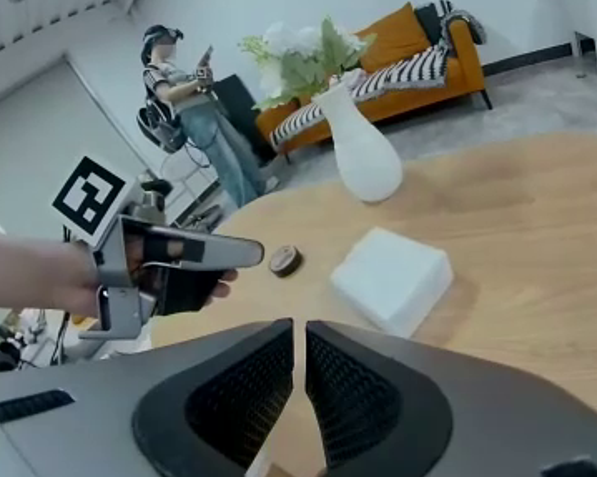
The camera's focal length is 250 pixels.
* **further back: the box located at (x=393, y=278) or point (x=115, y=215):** the box located at (x=393, y=278)
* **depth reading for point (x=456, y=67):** 98 centimeters
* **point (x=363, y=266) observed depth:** 27 centimeters
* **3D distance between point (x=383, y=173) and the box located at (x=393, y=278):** 19 centimeters
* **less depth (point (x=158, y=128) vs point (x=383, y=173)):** point (x=383, y=173)
